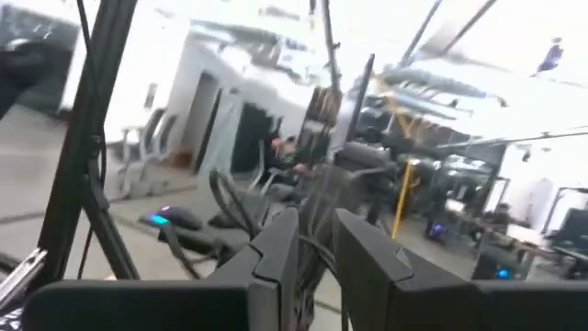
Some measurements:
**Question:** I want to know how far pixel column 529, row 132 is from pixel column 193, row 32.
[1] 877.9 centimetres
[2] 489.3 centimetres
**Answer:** 2

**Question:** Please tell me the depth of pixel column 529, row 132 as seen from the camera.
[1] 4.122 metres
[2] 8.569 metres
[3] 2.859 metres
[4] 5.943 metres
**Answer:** 1

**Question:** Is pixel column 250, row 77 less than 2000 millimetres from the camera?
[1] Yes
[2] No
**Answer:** 2

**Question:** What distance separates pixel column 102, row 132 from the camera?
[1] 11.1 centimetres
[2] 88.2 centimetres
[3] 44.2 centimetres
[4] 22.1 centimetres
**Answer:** 3

